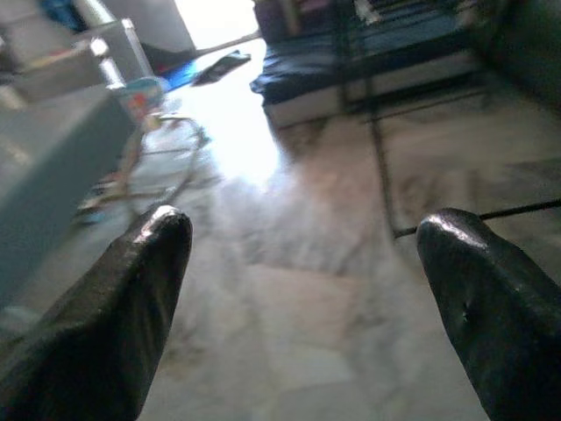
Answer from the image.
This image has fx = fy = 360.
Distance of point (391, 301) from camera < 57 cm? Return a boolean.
false
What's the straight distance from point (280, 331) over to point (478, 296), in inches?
32.3 in or so.
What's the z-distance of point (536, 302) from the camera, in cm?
Point (536, 302) sits about 6.0 cm away.
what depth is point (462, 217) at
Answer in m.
I'd say 0.089 m.
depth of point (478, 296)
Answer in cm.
7.3 cm.
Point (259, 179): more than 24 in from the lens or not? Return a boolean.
true
